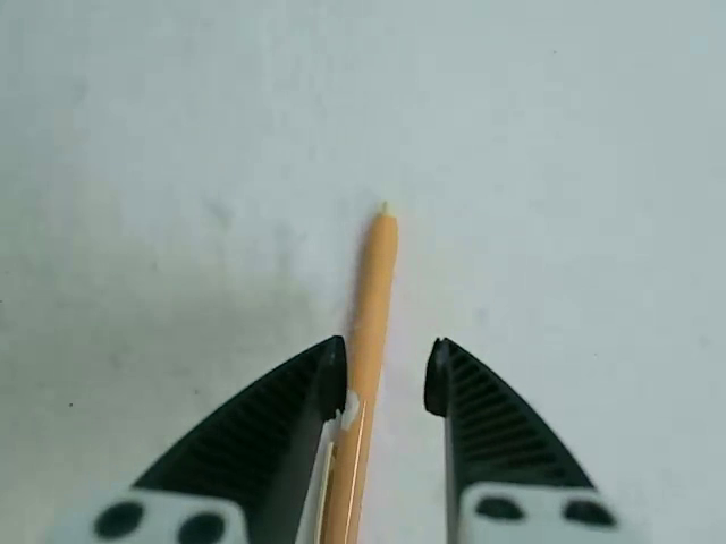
> Please verify whether the lens is less than 10 inches from the surface at column 382, row 319. True or false?
true
> which one is more distant the surface at column 152, row 255 or the surface at column 192, row 449
surface at column 152, row 255
> Let me know the depth of the surface at column 441, row 154. Give it in inches.
8.3
> Who is nearer to the camera, the surface at column 59, row 423 or the surface at column 702, row 332?
surface at column 59, row 423
> I'm wondering how far the surface at column 382, row 319 is from the surface at column 184, row 333. Give it in inches.
2.9
> What distance is the surface at column 184, row 333 from the camera at, in inches?
7.3
